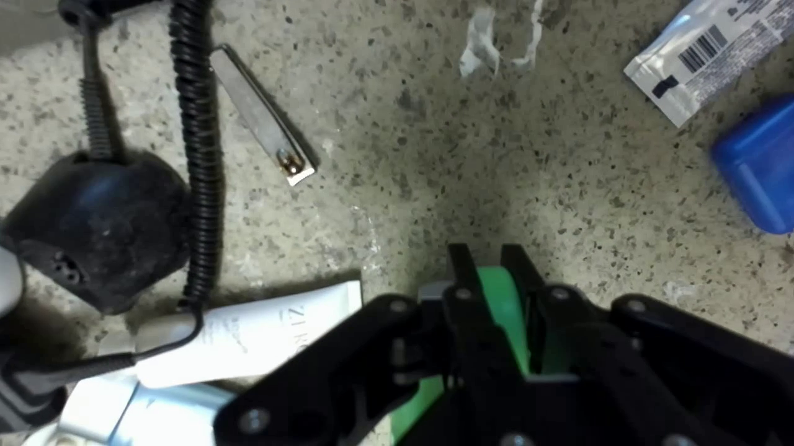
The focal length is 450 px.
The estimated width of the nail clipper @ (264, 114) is 0.5 inches.
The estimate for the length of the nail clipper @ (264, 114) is 2.3 inches.
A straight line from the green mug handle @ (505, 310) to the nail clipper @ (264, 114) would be 4.5 inches long.
